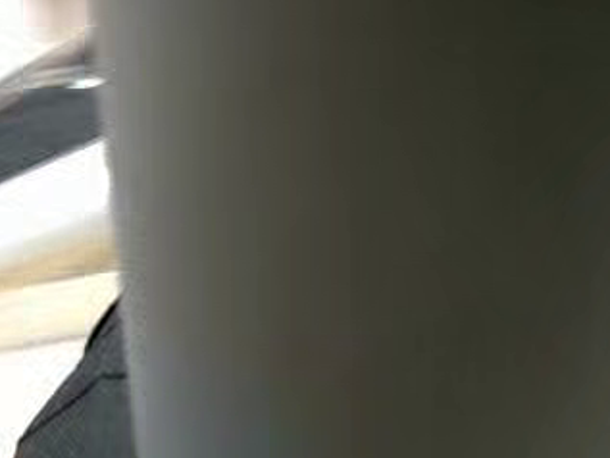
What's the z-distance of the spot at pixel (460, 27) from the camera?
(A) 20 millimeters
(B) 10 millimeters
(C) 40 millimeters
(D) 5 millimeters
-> C
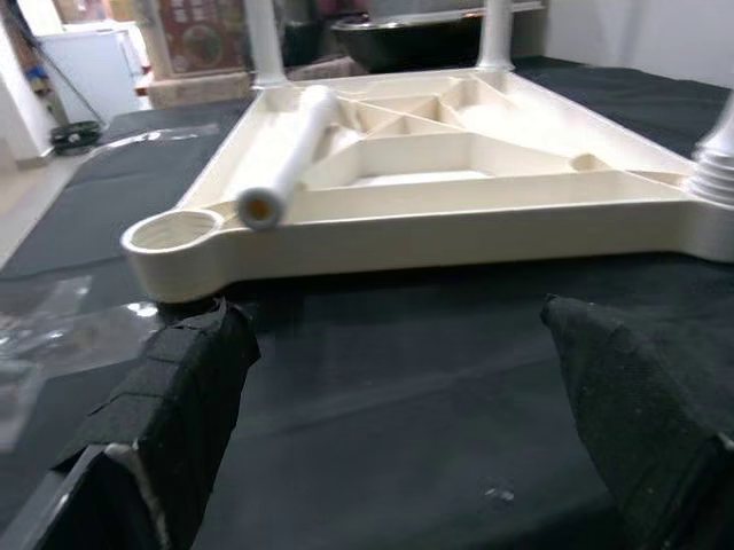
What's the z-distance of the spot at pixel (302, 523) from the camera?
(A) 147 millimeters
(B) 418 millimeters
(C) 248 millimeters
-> A
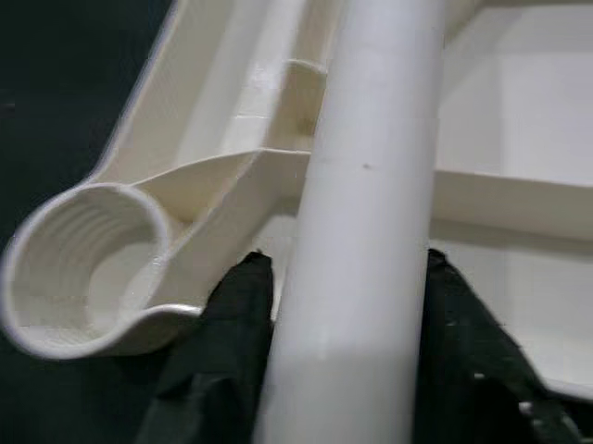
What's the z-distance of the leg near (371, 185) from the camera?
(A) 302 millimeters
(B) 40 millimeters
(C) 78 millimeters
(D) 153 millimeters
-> C
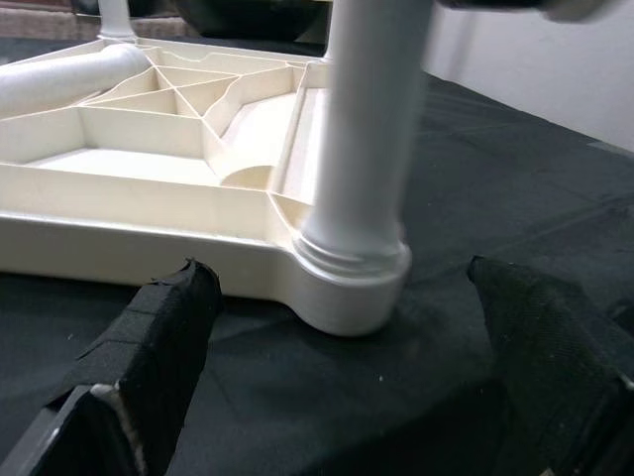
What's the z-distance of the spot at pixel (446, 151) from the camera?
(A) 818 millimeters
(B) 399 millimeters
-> B
